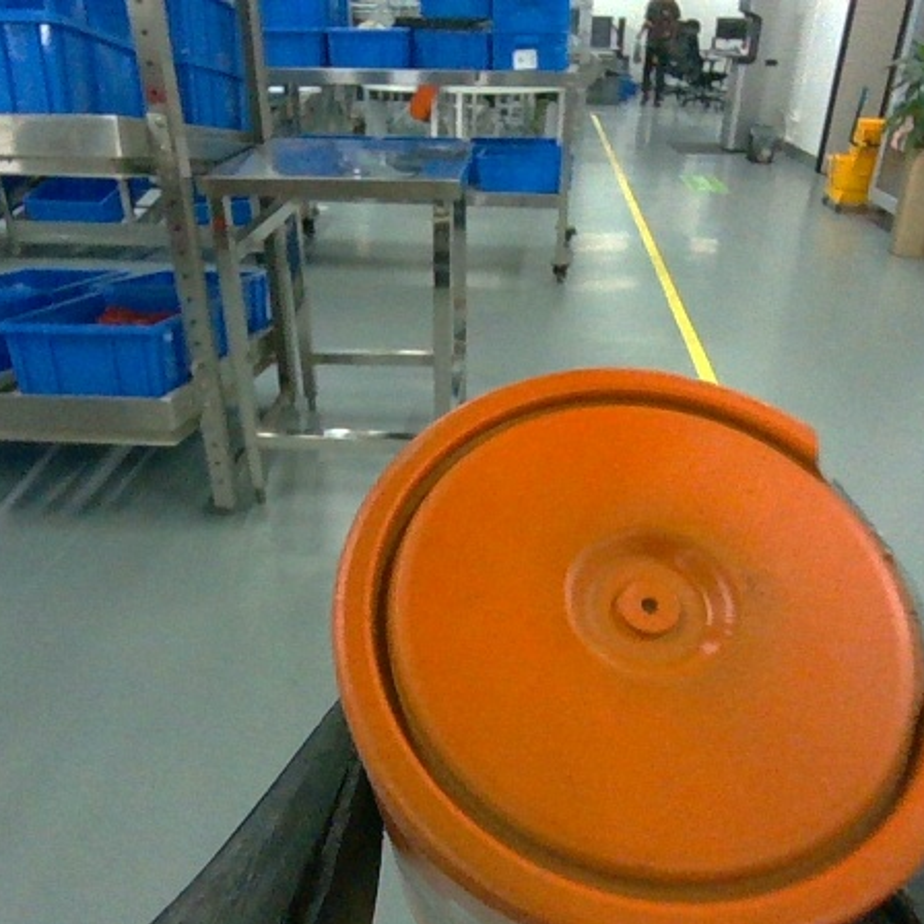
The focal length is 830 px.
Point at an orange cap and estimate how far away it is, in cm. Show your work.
Location: (640, 661)
Opposite edges: (363, 763), (900, 581)
Span in the image = sqrt((900 - 363)**2 + (763 - 581)**2) = 567 px
Real span ~ 4.5 cm
Depth = focal length * real span / span in the image = 830 * 4.5 / 567 = 6.6 cm
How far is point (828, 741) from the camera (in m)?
0.064
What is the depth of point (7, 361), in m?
1.978
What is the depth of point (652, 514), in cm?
6.8
